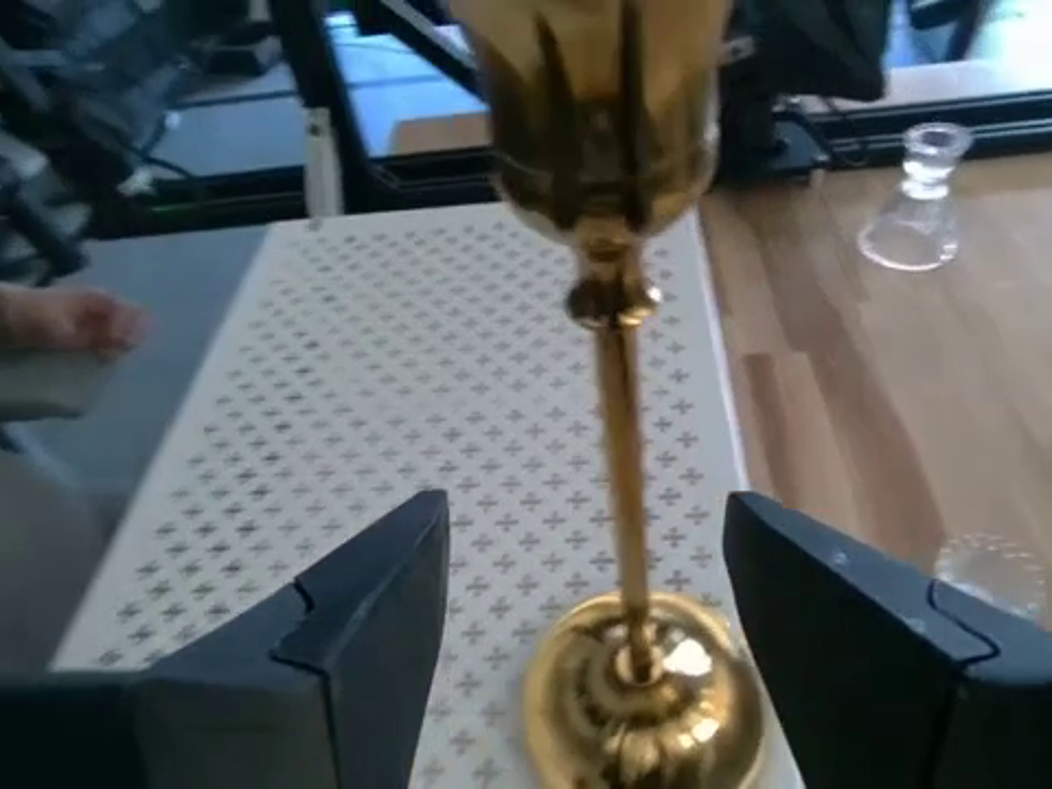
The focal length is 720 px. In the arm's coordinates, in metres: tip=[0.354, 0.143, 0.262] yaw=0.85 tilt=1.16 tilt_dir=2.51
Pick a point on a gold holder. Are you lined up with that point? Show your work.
Gold holder: at (627, 439)
Where the gripper would land if lowered vertically: (647, 752)
Gap right in the image ≈ 0.005 m (measured in the arm's xy plane; from this camera angle, the point appears left of the landing spot)
Gap up in the image ≈ 0.011 m
Image right, in the arm's axes = (cos(yaw), sin(yaw)) = (cos(0.85), sin(0.85)) = (0.660, 0.751)
Image up, in the arm's axes = (-sin(yaw), cos(yaw)) = (-0.751, 0.660)
Move = gap right × image right + gap up × image up = 0.005 × (0.660, 0.751) + 0.011 × (-0.751, 0.660) = (-0.005, 0.011) m
New position = tip + move = (0.354, 0.143) + (-0.005, 0.011) = (0.349, 0.154) m
Length of the move = √((-0.005)² + 0.011²) = 0.012 m
Lined up (within 0.02 m)? 0.012 < 0.02, so yes
